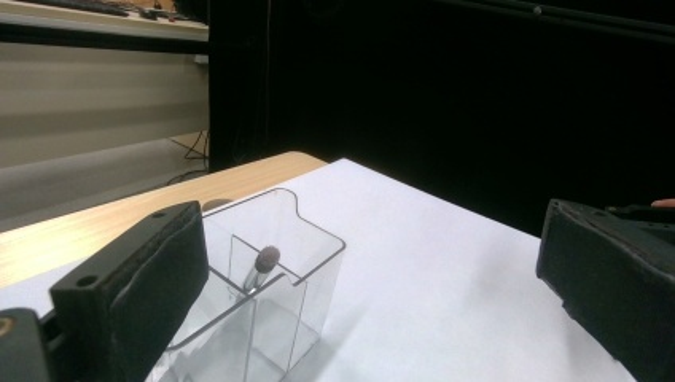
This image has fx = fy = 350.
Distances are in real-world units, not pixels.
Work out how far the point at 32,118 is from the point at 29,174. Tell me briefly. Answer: Somewhere around 50.4 centimeters.
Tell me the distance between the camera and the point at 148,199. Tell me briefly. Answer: 40.9 centimeters from the camera.
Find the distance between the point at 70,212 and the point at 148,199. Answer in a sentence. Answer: My estimate is 133.4 centimeters.
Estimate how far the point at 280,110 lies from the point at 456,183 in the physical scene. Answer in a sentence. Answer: It's about 77.9 centimeters.
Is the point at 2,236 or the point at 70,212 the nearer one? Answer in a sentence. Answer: Pretty sure it's the point at 2,236.
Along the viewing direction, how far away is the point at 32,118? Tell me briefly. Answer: Around 114.3 centimeters.
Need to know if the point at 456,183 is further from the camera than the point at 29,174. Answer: No
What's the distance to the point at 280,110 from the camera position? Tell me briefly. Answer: Maybe 144.9 centimeters.
